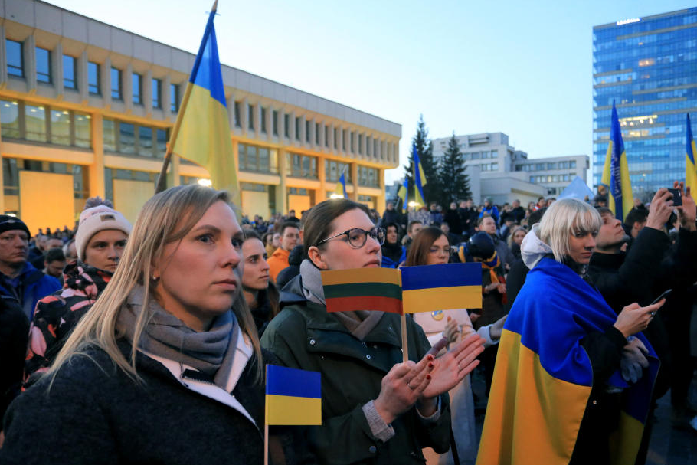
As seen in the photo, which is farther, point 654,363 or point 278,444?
point 654,363

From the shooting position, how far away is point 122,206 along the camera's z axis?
3202cm

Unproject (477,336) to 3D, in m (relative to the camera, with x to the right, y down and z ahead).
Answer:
(0.50, 0.41, 1.90)

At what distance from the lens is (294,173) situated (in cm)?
4545

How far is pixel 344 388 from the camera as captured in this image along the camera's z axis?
2.03m

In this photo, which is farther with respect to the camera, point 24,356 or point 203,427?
point 24,356

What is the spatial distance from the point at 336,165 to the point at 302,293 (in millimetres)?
48409

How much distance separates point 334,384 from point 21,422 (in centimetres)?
113

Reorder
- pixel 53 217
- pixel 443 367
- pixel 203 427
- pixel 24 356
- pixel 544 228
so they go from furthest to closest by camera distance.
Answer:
pixel 53 217 > pixel 544 228 > pixel 24 356 > pixel 443 367 > pixel 203 427

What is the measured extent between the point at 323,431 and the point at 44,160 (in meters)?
32.3

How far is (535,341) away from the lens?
116 inches

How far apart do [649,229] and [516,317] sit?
118 centimetres

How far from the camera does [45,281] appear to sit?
15.5 ft

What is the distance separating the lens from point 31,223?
27597 mm

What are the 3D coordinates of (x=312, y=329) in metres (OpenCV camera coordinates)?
(-0.16, 0.41, 2.10)

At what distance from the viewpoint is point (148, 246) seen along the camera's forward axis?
154 centimetres

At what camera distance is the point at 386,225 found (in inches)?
431

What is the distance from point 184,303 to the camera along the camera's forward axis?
5.12ft

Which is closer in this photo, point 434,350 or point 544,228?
point 434,350

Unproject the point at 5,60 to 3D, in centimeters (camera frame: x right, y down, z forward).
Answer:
(-1781, -892, 2559)

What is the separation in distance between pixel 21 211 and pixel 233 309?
31.1 metres

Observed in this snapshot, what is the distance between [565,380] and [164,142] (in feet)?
119

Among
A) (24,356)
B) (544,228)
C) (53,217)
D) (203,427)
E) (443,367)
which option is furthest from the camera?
(53,217)
